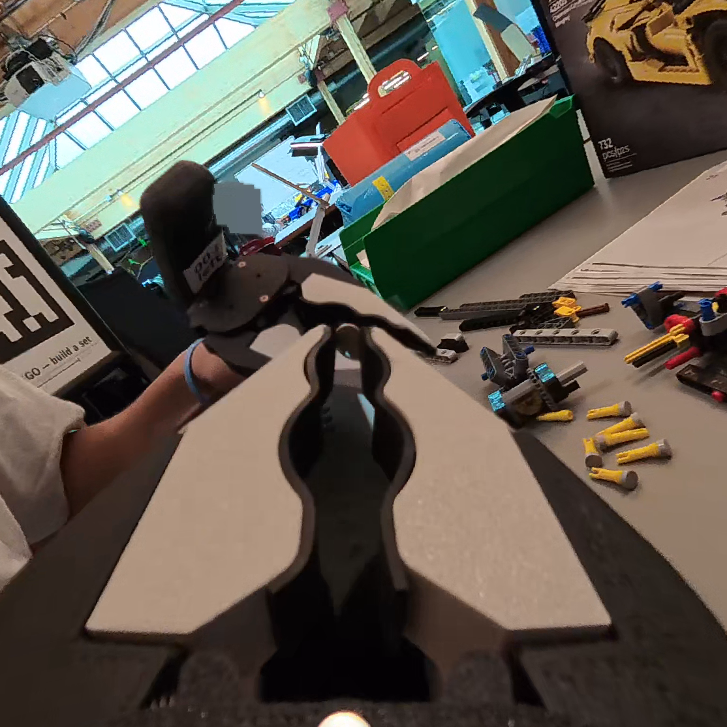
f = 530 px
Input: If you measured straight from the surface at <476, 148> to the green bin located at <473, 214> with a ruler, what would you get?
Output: ~72 millimetres
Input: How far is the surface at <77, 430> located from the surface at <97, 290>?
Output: ~1156 millimetres
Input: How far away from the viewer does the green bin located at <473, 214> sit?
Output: ~607 millimetres
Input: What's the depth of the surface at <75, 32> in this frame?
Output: ~4655 millimetres
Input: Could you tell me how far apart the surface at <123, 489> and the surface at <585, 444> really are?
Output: ~231 millimetres
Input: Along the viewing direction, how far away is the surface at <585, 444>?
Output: ~260 millimetres
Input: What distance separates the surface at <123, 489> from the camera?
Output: ~83 millimetres
